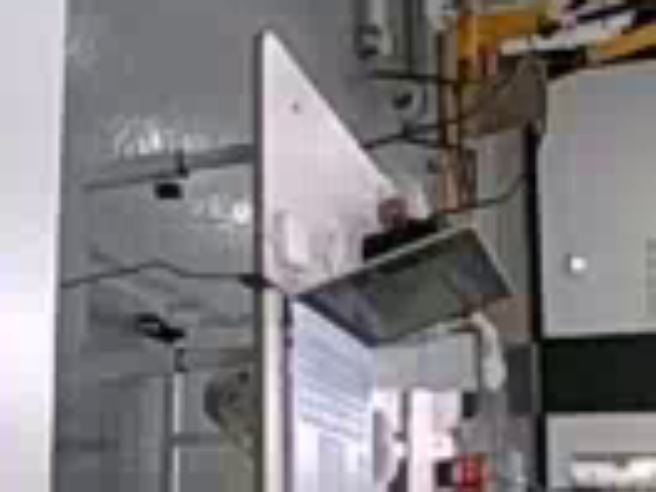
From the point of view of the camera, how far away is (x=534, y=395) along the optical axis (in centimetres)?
924.0

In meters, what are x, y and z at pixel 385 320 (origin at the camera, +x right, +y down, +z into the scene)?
(0.076, 0.106, 1.495)

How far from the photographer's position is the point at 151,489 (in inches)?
97.27

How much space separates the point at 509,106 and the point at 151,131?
2.413 m

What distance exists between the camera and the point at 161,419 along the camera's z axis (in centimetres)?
255.1

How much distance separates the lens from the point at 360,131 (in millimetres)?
4605

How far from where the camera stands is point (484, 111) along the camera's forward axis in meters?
4.730

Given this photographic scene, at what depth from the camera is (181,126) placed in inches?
113.77

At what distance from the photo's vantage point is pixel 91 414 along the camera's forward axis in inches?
88.72

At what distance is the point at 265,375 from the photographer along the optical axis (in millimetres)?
1212

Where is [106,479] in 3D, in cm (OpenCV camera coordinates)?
(-48.4, 51.1, 228.6)

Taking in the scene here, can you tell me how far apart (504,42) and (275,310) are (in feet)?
18.329

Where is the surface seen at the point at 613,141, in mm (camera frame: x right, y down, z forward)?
(2361, -838, 9342)

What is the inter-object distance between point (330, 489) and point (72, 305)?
42.5 centimetres

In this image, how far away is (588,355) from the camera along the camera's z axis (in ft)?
30.117

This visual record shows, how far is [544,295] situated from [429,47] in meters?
3.879
